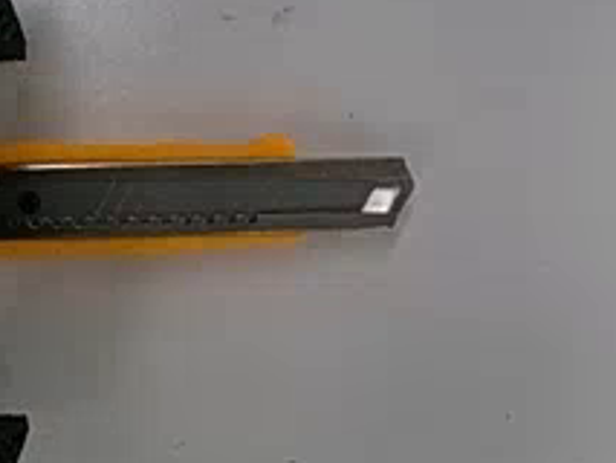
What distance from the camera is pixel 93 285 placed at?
0.574 feet

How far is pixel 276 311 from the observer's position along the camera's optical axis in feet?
0.600

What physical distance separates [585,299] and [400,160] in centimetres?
7.5

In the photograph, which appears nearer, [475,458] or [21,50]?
[21,50]

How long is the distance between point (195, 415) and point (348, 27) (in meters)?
0.121

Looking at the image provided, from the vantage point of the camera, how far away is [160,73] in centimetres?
17.4

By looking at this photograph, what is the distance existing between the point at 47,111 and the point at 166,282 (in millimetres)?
58

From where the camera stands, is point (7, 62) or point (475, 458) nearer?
point (7, 62)

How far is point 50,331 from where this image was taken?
6.86 inches

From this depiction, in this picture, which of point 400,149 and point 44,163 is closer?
point 44,163

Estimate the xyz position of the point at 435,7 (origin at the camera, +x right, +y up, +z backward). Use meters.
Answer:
(0.036, 0.064, -0.183)

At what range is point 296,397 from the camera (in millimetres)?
186

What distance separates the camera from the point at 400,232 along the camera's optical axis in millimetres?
186

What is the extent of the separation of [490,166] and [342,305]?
2.34 inches

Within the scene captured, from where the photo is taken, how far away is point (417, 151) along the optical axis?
18.5cm

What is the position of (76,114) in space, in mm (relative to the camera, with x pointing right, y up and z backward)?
(-65, 33, -171)

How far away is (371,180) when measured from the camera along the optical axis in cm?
16.8

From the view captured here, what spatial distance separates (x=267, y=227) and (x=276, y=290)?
0.025 meters

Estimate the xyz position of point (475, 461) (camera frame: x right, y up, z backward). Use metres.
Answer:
(0.051, -0.070, -0.195)

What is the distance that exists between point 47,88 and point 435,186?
114 mm

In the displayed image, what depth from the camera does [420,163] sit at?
18.6 cm
